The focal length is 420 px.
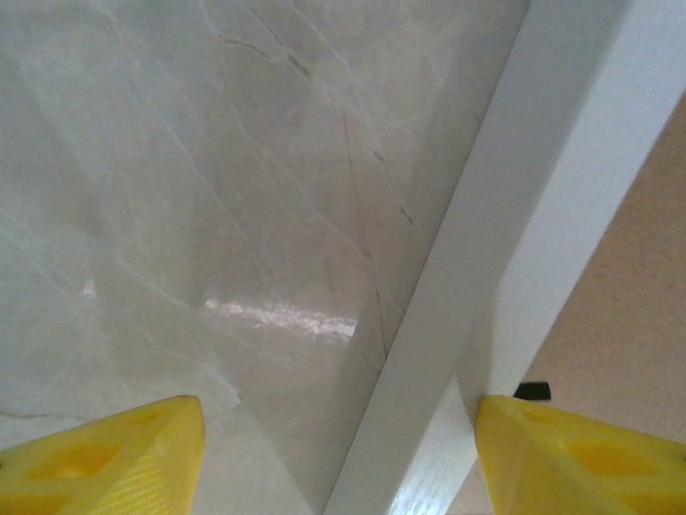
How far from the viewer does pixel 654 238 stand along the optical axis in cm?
11.5

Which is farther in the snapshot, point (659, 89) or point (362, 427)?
point (362, 427)

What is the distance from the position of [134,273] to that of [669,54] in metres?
0.104

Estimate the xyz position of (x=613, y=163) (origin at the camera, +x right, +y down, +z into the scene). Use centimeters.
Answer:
(4.9, -1.7, 7.3)

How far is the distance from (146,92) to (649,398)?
7.04 inches

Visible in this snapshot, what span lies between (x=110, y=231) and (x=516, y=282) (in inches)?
3.15

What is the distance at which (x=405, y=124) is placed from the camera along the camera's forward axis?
87 millimetres

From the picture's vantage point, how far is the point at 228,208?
8.6 centimetres

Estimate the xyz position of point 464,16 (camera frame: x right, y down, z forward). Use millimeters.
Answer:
(25, -46, 80)

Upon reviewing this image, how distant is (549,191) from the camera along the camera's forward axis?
7.3cm

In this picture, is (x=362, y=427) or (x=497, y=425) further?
(x=362, y=427)

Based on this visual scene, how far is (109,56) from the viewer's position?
0.232 feet

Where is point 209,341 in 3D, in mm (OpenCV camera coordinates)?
(-30, 19, 99)

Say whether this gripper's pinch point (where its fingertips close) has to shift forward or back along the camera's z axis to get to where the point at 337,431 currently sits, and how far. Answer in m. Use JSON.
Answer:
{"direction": "forward", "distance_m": 0.028}

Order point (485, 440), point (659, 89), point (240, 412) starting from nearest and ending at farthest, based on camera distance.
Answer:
point (659, 89) < point (485, 440) < point (240, 412)

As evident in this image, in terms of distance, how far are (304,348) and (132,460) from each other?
0.048 meters

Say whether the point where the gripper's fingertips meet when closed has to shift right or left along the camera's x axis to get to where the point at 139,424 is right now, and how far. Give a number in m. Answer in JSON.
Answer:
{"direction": "left", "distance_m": 0.037}

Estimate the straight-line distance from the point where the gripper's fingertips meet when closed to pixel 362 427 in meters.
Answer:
0.029

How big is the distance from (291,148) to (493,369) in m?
0.062

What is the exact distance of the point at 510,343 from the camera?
0.087 m

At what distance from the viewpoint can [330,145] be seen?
8.5 centimetres

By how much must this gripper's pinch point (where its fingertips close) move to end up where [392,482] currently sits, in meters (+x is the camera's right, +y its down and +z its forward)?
(0.013, 0.019, 0.009)

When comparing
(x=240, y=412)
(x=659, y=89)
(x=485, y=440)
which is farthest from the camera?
(x=240, y=412)

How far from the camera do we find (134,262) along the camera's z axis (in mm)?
87

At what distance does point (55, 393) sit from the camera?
96 mm

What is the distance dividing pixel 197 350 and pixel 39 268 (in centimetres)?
3.7

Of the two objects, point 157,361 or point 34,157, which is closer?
point 34,157
